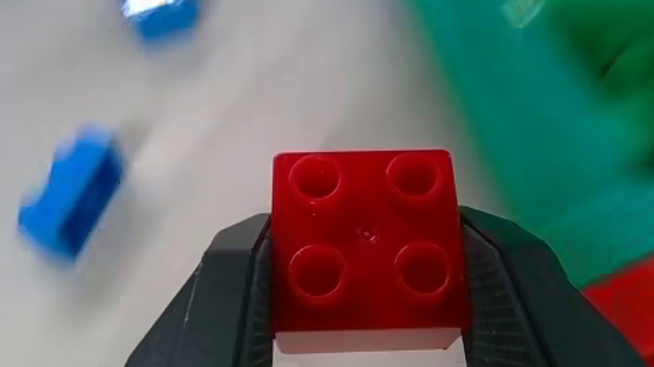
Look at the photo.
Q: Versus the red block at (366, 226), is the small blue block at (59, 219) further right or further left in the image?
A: left
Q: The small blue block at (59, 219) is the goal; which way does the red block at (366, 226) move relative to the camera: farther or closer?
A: farther
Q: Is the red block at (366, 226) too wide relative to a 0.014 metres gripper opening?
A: Yes
